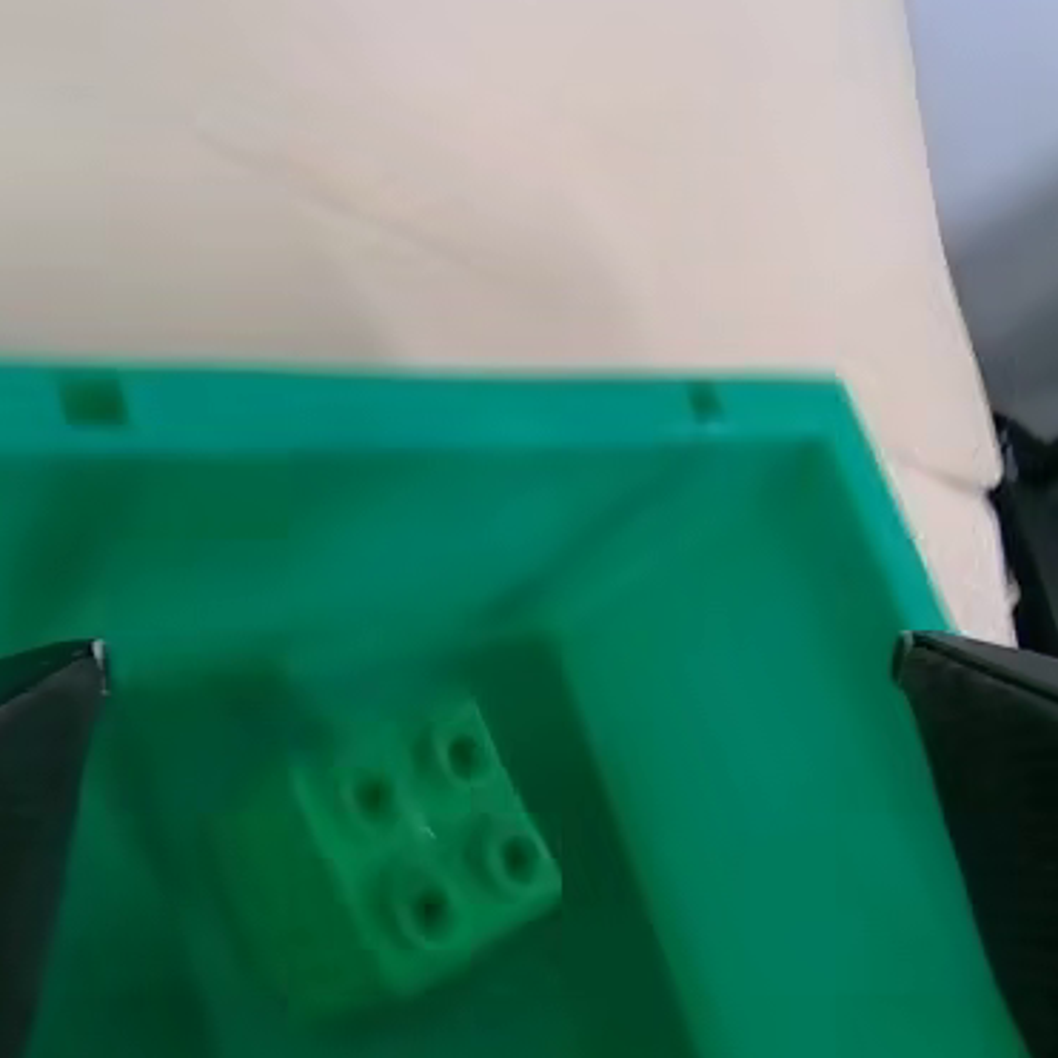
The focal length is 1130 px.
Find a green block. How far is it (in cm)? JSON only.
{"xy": [386, 856], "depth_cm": 17.6}
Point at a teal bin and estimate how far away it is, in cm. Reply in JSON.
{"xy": [720, 1010], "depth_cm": 21.8}
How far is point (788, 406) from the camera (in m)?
0.183
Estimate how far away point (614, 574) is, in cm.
22.2
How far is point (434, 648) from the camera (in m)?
0.222
